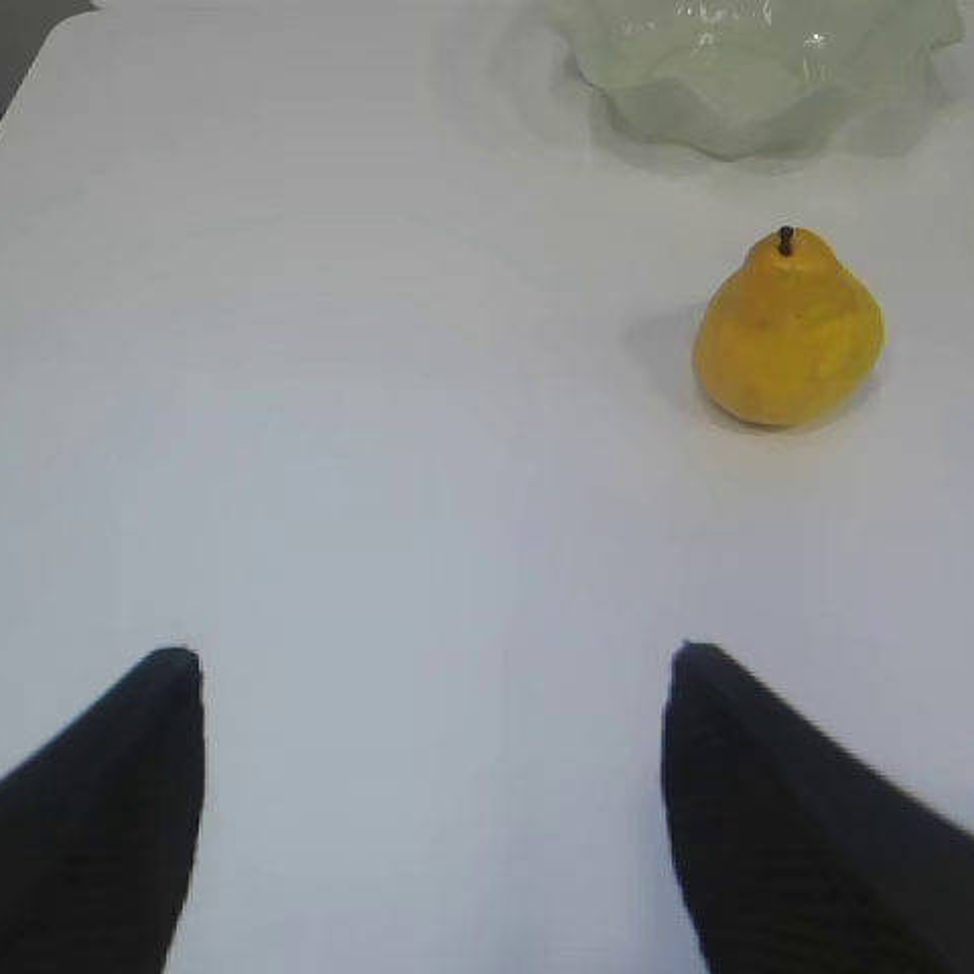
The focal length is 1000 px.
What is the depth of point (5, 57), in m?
1.13
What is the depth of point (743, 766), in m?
0.09
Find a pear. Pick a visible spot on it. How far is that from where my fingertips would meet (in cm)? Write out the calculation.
Where the fingertips would meet: at (436, 748), depth ≈ 12.0 cm
Pear: at (790, 335), depth ≈ 38.3 cm
Forward = object depth - fingertip depth = 38.3 - 12.0 = 26.3 cm
Right of the fingertips ≈ 14.1 cm
Down from the fingertips ≈ -8.0 cm
Total distance = √(forward² + right² + down²) = √(26.3² + 14.1² + (-8.0)²) = 30.9 cm
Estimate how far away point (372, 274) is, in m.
0.50
